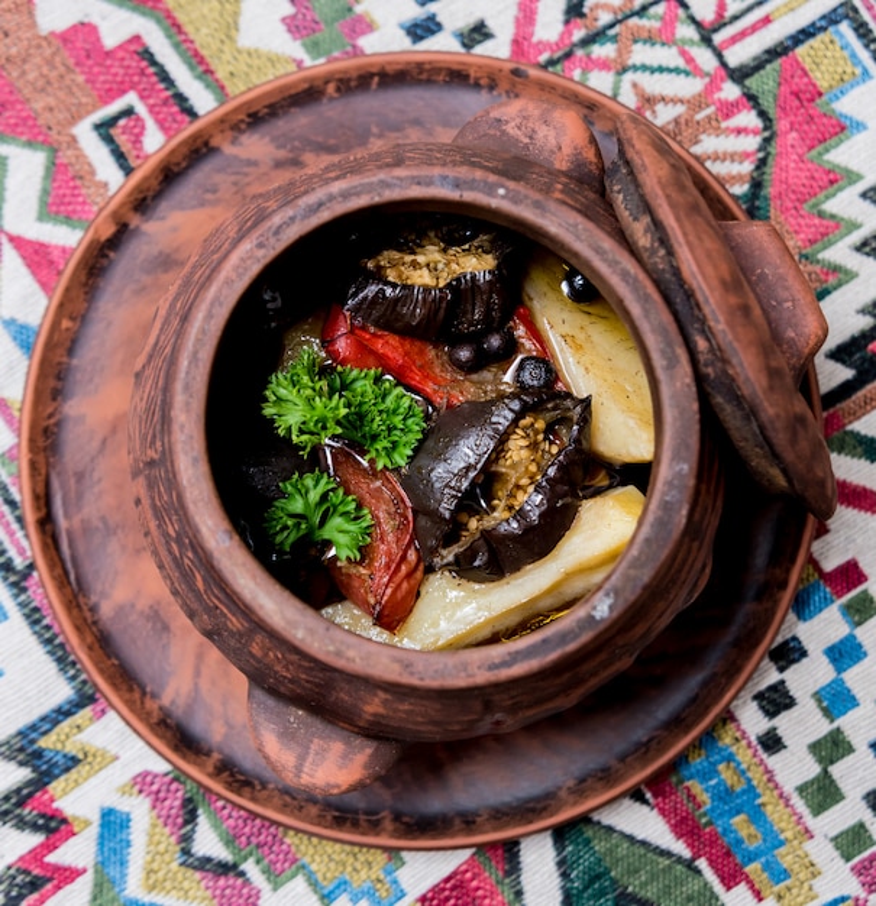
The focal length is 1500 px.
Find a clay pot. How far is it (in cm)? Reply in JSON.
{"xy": [668, 556], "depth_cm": 33.9}
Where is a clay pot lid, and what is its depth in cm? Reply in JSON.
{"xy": [717, 319], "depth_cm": 33.3}
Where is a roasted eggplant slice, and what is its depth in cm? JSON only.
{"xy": [500, 481], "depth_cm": 38.9}
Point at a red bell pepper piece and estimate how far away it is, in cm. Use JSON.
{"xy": [419, 355], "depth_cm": 40.7}
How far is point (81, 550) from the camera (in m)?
0.43
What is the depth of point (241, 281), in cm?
34.7
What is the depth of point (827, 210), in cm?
51.0
